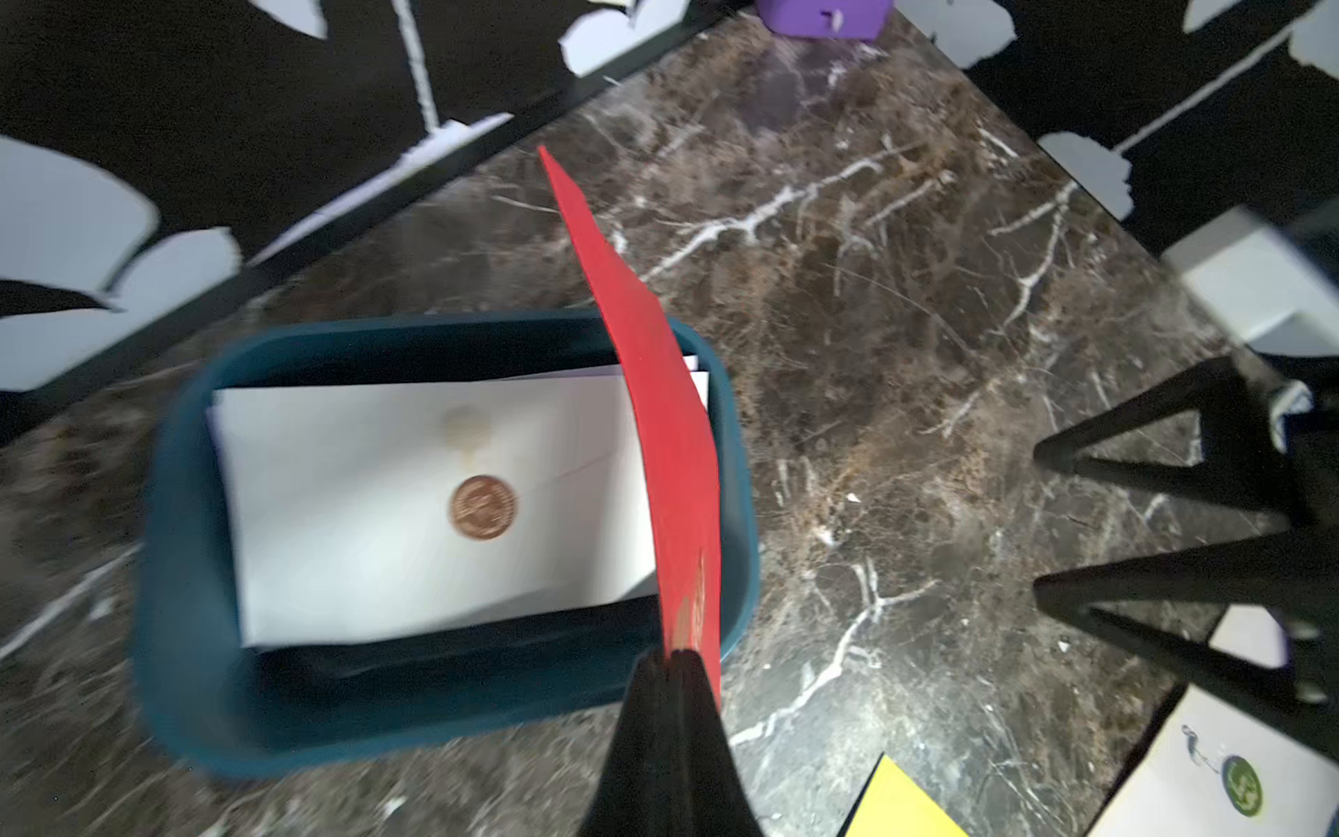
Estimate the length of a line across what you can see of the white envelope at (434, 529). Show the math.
Real span: about 10.8 cm
Opposite edges: (428, 384), (439, 629)
Span in the image = sqrt((439 - 428)^2 + (629 - 384)^2) = 245 px
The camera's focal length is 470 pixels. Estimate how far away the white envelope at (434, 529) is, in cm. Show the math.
Distance from the camera = focal length * real span / span in the image = 470 * 10.8 / 245 = 20.7 cm
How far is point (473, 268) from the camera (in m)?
0.306
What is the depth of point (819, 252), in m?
0.352
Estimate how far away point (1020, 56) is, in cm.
42.4
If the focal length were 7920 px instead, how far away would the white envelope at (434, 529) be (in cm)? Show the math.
Distance from the camera = focal length * real span / span in the image = 7920 * 10.8 / 245 = 349.1 cm
